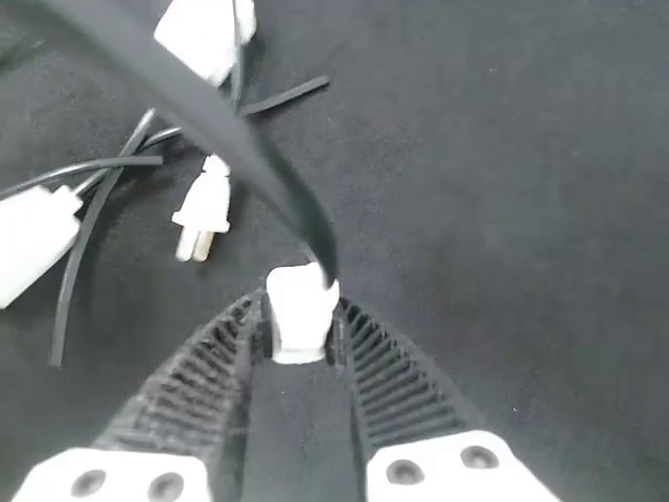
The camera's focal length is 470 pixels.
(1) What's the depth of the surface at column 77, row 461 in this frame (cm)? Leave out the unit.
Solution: 7.4
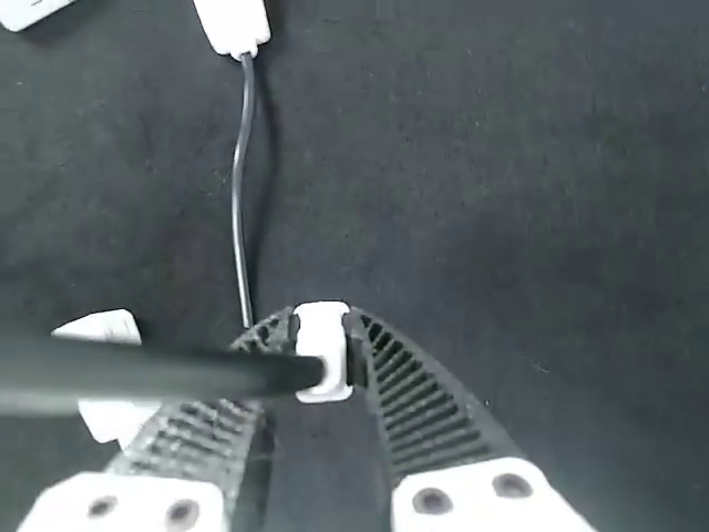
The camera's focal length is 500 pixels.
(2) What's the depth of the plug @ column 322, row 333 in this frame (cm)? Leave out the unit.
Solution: 11.9
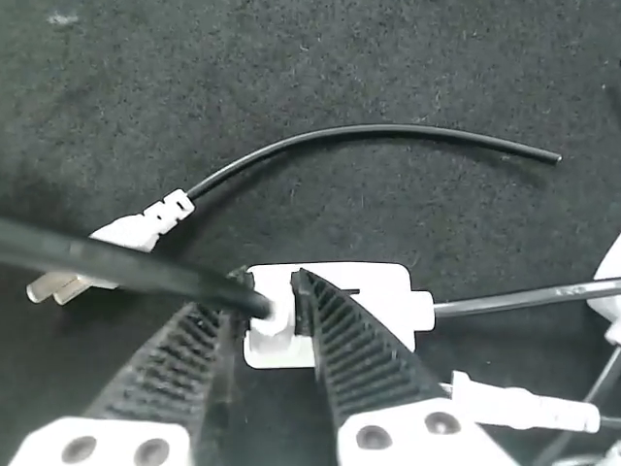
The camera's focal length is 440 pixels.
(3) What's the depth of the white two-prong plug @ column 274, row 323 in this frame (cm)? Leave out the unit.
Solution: 11.6
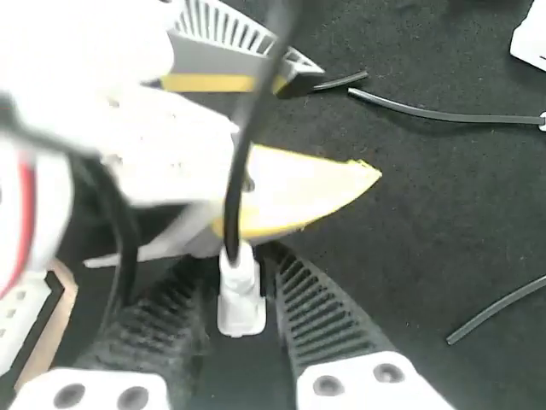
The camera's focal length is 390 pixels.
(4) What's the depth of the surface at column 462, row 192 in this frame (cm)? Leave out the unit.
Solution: 24.6
